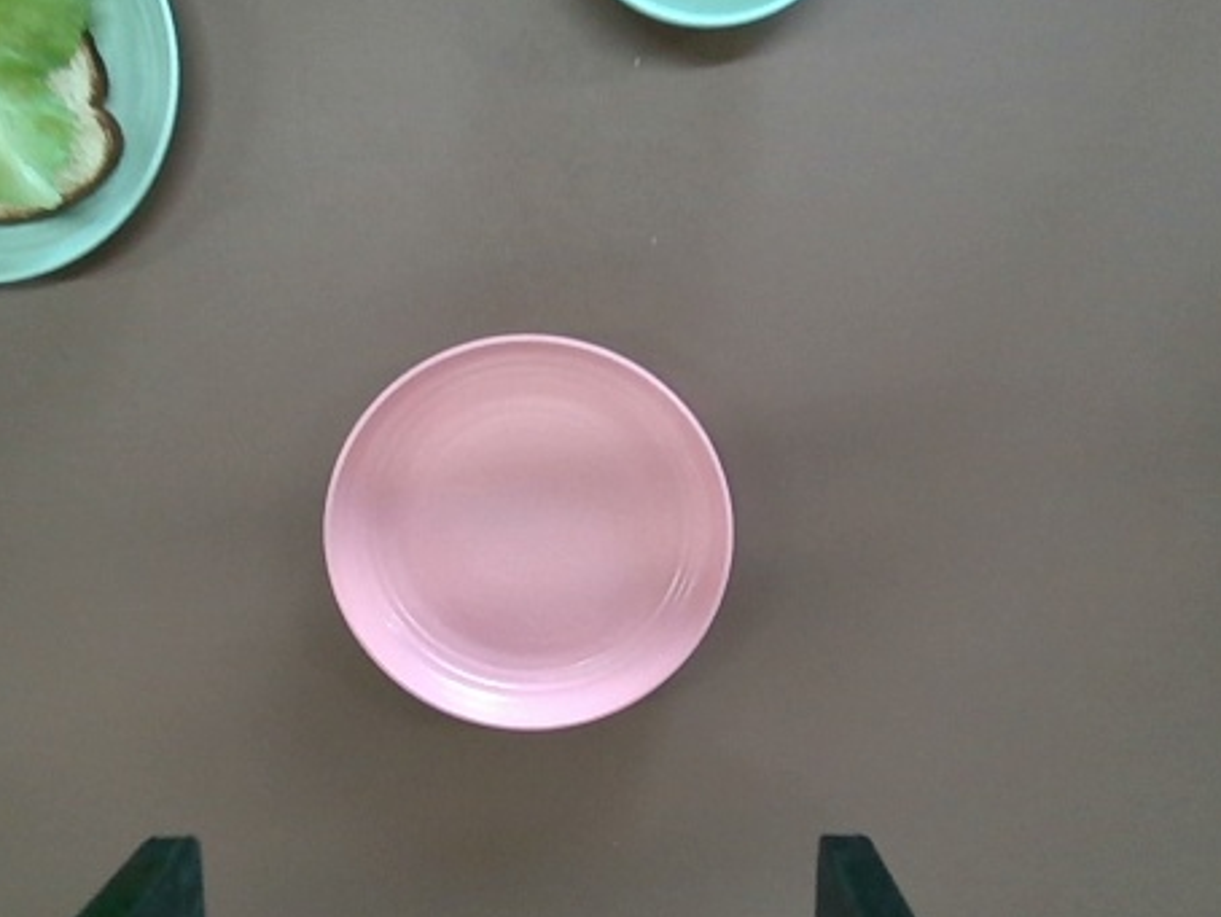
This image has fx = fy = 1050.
Q: How wide must the gripper open to fit around the pink plate?
A: About 199 millimetres, judging by the image.
Q: Estimate the distance between the camera and the pink plate.
A: I'd say 526 millimetres.
